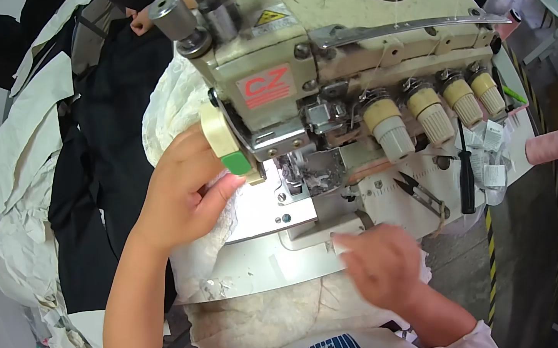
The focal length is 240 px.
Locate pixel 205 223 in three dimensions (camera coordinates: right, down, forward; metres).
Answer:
(-0.061, 0.042, 0.189)

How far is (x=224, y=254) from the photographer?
31.2 cm

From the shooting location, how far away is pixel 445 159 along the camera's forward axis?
11.08 inches

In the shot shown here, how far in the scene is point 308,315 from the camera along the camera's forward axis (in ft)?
1.093

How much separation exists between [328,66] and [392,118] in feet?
0.155

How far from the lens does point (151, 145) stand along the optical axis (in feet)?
0.774

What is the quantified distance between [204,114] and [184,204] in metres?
0.087

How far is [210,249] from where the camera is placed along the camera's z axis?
0.732 ft

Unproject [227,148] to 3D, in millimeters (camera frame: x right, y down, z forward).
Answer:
(-27, -14, 124)

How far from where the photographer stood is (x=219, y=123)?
11.7cm

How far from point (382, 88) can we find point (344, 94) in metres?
0.024

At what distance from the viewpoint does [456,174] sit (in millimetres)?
274

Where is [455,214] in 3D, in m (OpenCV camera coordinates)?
(0.258, 0.058, 0.269)

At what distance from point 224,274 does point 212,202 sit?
0.547ft

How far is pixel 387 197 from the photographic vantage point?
28.9 centimetres

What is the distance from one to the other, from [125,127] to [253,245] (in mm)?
275

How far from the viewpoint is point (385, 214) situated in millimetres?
287
